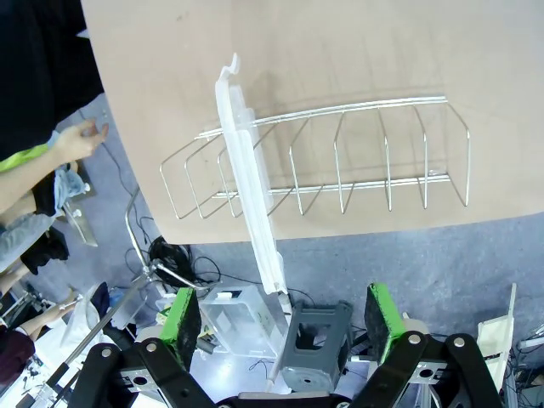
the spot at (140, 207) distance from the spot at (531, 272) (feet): 7.4
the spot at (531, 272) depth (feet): 3.7
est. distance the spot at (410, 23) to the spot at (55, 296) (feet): 14.5
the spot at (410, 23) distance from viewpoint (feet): 0.8
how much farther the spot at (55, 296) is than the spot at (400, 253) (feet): 6.1
